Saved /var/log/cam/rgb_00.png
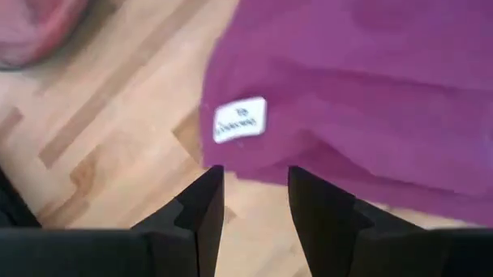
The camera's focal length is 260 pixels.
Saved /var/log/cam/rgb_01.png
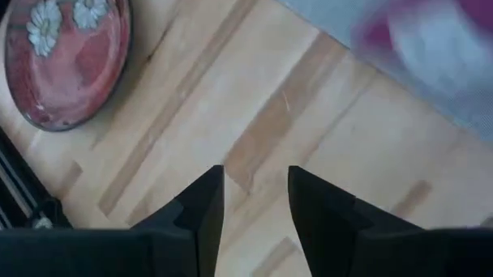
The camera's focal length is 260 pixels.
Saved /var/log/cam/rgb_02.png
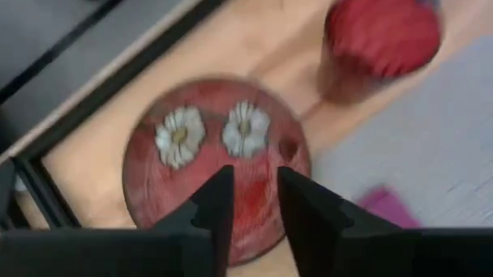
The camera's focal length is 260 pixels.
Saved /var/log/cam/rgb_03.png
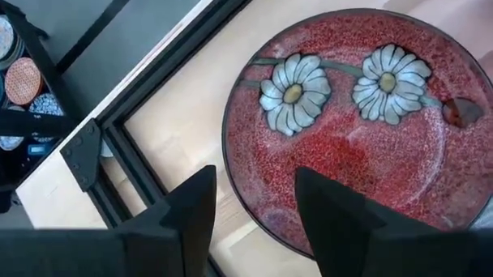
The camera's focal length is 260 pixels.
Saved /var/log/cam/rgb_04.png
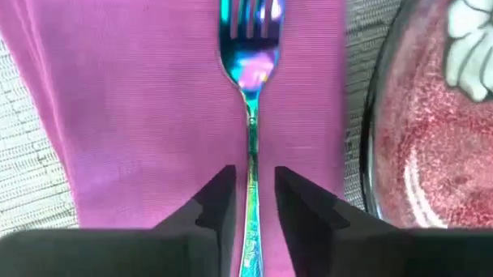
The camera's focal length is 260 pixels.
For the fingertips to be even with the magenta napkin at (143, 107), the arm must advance 0.007 metres.
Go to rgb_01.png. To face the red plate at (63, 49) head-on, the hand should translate 0.229 metres to the left and 0.043 metres up.
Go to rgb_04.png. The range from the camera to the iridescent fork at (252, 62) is 0.103 metres.
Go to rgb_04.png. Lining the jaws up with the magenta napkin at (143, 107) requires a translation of 0.047 metres to the left and 0.029 metres up.
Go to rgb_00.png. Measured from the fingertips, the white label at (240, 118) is 0.133 metres away.
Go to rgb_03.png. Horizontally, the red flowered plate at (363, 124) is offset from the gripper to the right.
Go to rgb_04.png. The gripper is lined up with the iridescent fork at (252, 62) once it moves 0.004 metres to the left and 0.046 metres up.
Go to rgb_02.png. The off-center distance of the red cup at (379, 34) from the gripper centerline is 0.105 metres to the right.
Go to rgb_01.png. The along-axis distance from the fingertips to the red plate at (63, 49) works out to 0.248 metres.
